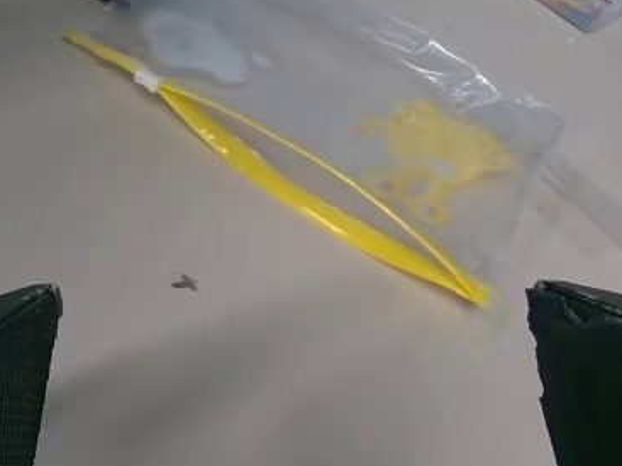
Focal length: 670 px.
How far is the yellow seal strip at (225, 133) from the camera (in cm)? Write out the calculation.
Real size: about 21.9 cm
Edges: (66, 35), (489, 296)
Size in the image = sqrt((489 - 66)^2 + (296 - 35)^2) = 497 px
Depth = focal length * real size / size in the image = 670 * 21.9 / 497 = 29.5 cm
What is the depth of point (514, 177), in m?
0.335
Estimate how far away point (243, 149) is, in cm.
29.2
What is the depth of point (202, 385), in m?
0.213
